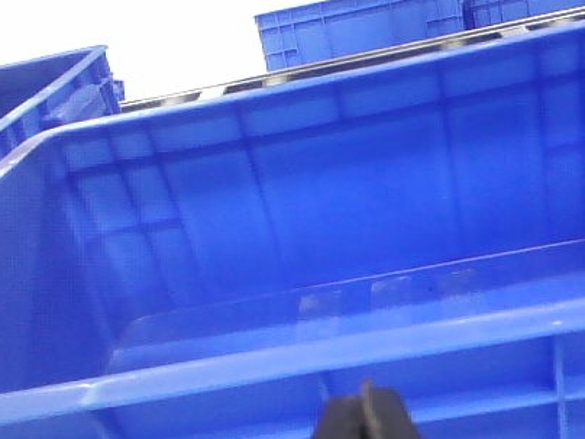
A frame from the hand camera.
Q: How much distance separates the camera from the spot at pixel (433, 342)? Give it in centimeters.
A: 19.3 cm
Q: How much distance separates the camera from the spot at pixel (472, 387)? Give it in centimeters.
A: 20.4 cm
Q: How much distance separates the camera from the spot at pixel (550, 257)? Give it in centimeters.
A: 49.0 cm
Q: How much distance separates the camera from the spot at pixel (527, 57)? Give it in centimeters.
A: 45.0 cm
